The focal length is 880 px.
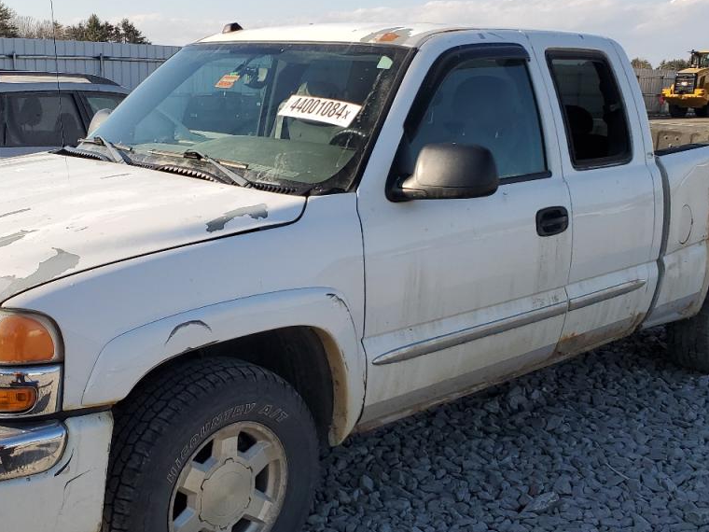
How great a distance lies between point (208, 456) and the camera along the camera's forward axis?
2820 millimetres

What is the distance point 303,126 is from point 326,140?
0.49ft

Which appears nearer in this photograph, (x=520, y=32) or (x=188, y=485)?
(x=188, y=485)

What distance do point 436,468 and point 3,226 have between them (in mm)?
2268

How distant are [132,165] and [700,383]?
368cm

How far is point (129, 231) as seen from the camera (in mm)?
2707

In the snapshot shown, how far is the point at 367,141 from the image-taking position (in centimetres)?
330

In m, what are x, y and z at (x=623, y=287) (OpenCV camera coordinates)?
(1.31, 0.11, 4.44)

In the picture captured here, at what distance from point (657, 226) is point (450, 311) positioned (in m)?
1.63

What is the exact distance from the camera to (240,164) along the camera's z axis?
11.1 ft

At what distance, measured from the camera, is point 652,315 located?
15.8ft

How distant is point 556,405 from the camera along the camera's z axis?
4.95 metres

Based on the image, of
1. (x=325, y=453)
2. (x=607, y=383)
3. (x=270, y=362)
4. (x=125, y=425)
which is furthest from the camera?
(x=607, y=383)

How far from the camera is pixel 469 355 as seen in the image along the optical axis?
12.0 feet

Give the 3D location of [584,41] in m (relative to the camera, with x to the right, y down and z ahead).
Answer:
(1.12, -1.10, 4.49)

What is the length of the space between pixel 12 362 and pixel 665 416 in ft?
12.1

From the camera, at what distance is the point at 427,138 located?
11.6 feet

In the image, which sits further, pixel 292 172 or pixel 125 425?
pixel 292 172

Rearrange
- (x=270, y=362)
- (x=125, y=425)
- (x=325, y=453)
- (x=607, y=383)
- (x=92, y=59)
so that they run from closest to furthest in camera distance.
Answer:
(x=125, y=425) < (x=270, y=362) < (x=325, y=453) < (x=607, y=383) < (x=92, y=59)

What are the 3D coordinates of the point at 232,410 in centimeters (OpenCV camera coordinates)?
(-38, 45, 274)

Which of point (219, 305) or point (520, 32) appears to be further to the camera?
point (520, 32)

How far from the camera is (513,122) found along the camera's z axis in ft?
13.0

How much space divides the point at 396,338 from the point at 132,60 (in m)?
21.5
